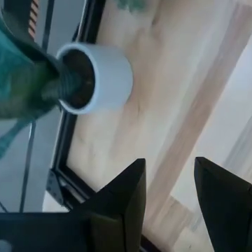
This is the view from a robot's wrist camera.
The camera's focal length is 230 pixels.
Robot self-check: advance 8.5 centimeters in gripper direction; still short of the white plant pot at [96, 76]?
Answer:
yes
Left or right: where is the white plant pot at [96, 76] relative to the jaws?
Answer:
left
